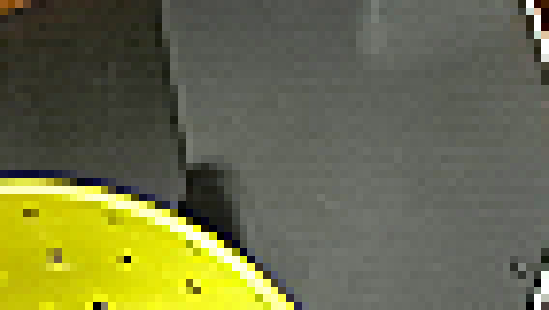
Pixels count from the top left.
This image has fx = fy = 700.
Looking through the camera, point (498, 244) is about 15.3 inches away.
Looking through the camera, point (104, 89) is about 20.8 inches away.
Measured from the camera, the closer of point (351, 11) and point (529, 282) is point (529, 282).
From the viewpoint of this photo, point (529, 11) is 16.4 inches away.
